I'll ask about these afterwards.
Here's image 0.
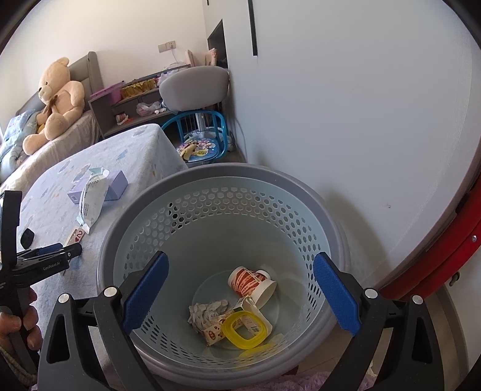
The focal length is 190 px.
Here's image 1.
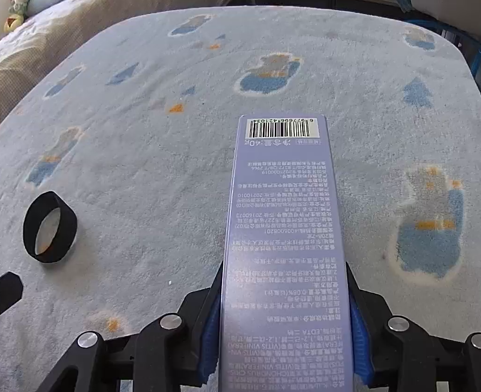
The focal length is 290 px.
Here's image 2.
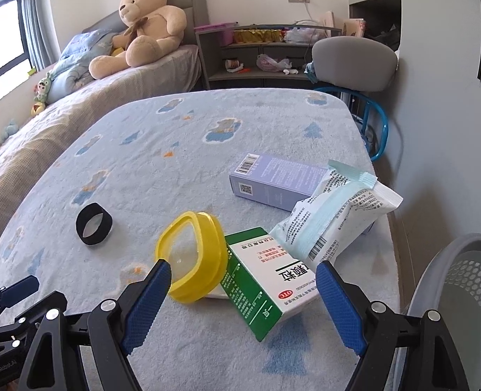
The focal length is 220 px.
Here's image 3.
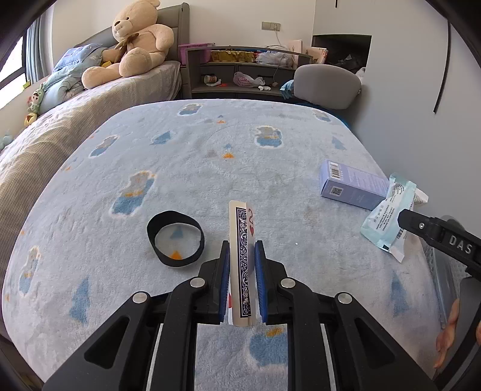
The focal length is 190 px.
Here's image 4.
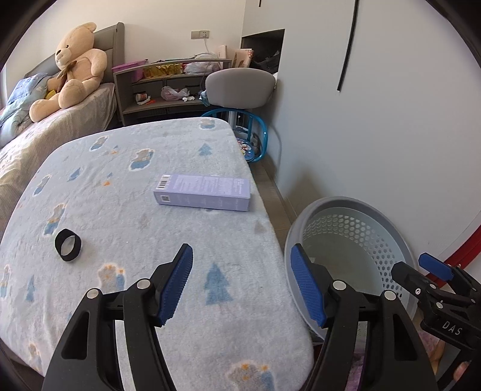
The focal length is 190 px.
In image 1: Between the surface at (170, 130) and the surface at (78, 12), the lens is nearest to the surface at (170, 130).
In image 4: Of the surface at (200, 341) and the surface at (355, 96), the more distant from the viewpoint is the surface at (355, 96).
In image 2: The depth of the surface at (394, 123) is 71.1 cm.
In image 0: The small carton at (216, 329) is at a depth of 26.9 cm.
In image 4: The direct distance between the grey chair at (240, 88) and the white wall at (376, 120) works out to 66.8 cm.
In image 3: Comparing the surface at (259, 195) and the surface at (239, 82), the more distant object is the surface at (239, 82).
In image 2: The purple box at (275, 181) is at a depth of 20.6 cm.
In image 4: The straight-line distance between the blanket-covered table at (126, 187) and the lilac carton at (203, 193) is 17.1 cm.
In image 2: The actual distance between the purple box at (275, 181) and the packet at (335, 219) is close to 7.5 cm.
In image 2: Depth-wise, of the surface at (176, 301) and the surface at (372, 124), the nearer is the surface at (176, 301).
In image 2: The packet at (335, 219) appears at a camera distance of 14.9 cm.
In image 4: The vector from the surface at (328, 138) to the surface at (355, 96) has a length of 18.9 cm.
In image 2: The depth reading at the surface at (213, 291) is 15.4 cm.
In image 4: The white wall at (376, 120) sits 34.0 cm from the camera.
